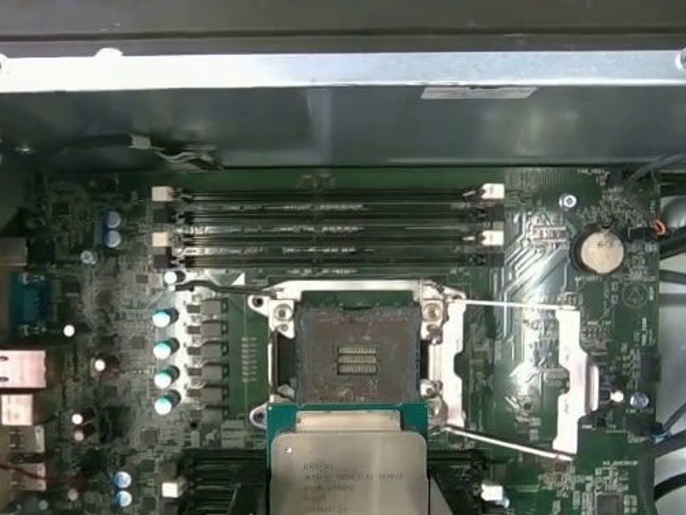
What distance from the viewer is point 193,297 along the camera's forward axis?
0.259 meters

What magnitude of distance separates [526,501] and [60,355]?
0.768 ft

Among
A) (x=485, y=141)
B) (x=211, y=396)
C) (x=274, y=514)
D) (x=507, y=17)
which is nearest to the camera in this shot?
(x=507, y=17)

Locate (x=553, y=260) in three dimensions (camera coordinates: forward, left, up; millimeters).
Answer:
(263, -100, -2)

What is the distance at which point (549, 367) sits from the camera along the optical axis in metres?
0.263

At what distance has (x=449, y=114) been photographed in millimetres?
177

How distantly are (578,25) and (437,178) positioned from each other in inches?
5.86

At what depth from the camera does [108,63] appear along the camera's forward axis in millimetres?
109

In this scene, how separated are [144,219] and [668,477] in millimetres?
290

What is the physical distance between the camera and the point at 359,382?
25.8cm

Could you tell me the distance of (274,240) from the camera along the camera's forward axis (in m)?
0.259

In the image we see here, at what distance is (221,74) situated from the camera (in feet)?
0.359

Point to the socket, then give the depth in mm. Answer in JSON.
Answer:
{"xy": [358, 348], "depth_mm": 258}

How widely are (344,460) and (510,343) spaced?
144 millimetres

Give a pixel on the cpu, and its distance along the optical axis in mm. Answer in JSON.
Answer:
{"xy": [349, 501], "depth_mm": 142}

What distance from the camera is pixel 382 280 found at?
0.260 metres

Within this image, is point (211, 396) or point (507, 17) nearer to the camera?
point (507, 17)

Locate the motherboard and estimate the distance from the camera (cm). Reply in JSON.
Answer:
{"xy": [538, 256], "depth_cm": 26.3}

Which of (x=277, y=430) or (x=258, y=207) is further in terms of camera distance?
(x=258, y=207)

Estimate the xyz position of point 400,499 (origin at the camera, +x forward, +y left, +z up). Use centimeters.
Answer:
(14.2, -1.5, -6.4)
